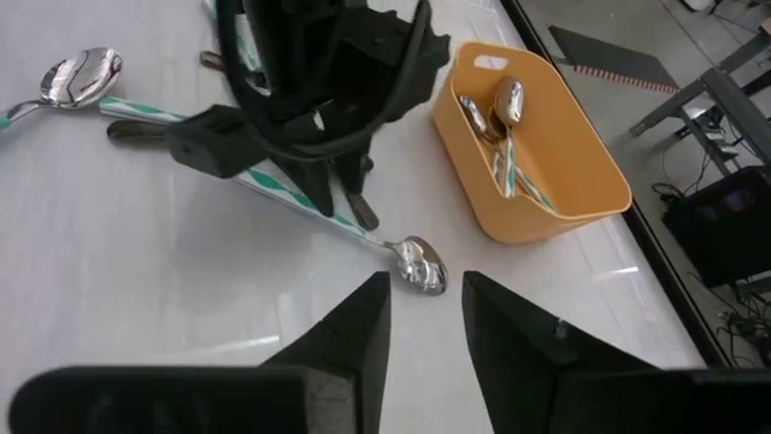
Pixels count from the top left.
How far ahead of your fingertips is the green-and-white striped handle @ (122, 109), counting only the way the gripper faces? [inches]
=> around 7.2 inches
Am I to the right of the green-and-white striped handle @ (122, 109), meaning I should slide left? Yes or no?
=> yes
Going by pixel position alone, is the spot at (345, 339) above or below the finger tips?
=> below
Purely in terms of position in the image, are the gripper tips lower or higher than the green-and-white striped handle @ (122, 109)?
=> lower
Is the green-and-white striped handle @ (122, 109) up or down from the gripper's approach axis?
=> up
